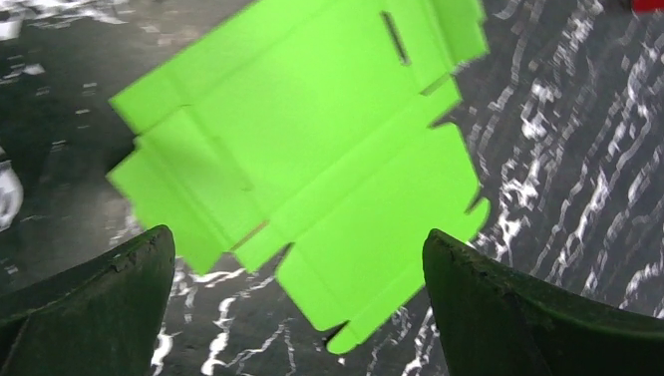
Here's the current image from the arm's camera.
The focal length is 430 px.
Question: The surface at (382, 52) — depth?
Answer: 0.258 metres

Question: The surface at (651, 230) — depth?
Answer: 0.486 metres

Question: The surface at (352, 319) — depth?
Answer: 0.304 metres

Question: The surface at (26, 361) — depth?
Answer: 0.066 metres

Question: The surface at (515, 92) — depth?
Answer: 0.324 metres

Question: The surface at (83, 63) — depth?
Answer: 0.184 metres

